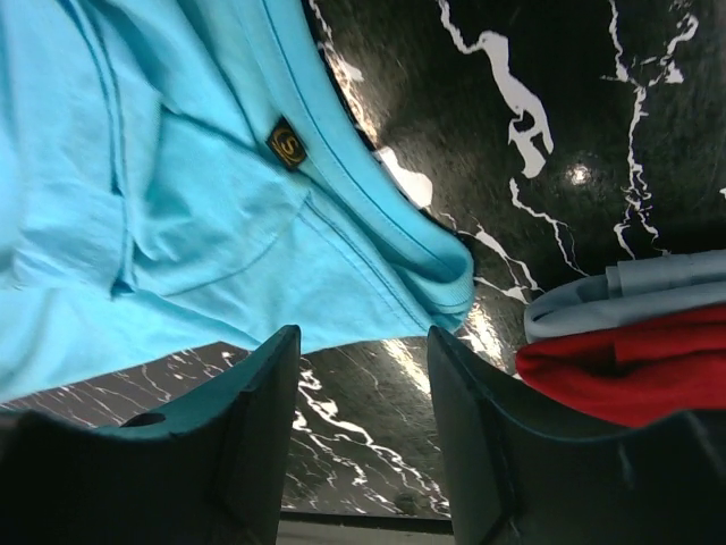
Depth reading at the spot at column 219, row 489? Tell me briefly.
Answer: 6.9 centimeters from the camera.
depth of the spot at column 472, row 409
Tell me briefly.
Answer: Estimated at 8.7 centimeters.
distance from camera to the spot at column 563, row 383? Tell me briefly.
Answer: I'd estimate 18.0 centimeters.
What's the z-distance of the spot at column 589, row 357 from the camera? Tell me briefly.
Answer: Somewhere near 17.4 centimeters.
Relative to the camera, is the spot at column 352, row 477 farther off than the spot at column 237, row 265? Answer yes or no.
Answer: yes
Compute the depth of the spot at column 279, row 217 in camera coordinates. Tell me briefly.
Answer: The depth is 18.0 centimeters.
